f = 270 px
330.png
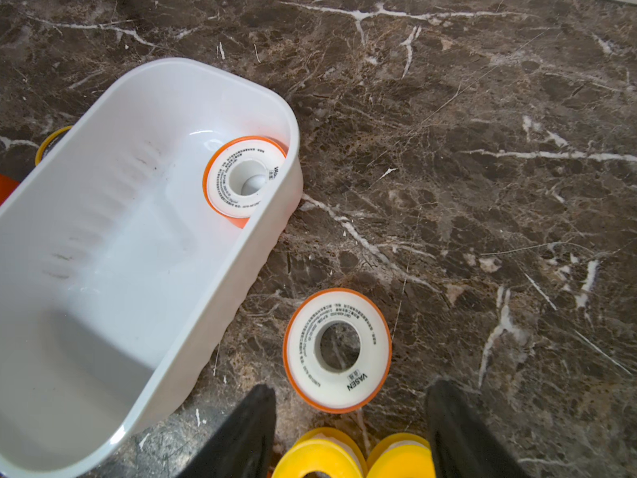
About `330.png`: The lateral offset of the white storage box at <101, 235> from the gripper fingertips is 21.5 cm left.
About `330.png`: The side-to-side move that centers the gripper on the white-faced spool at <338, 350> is 1.0 cm left.
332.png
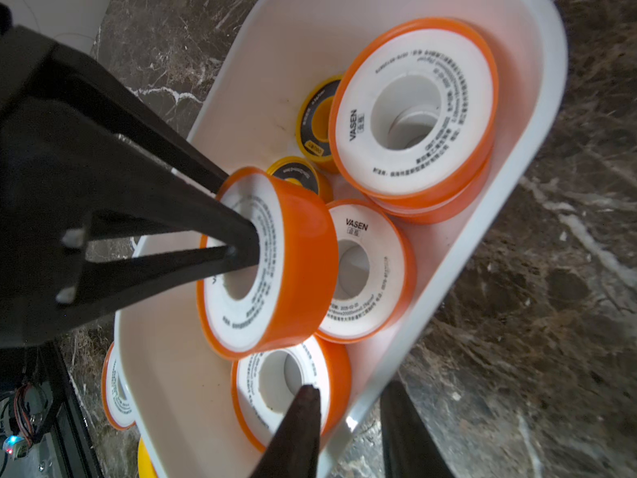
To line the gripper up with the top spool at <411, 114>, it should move 2.8 cm right and 8.0 cm up.
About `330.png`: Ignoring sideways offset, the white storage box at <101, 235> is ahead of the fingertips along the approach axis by 14.5 cm.
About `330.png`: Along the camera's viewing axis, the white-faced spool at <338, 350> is 20.1 cm out.
